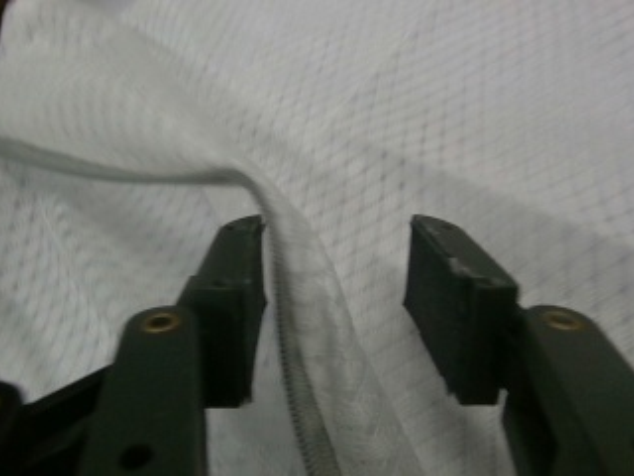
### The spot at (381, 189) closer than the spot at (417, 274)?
no

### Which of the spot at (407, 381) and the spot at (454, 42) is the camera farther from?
spot at (454, 42)

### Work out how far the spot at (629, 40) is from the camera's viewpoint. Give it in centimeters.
14.3

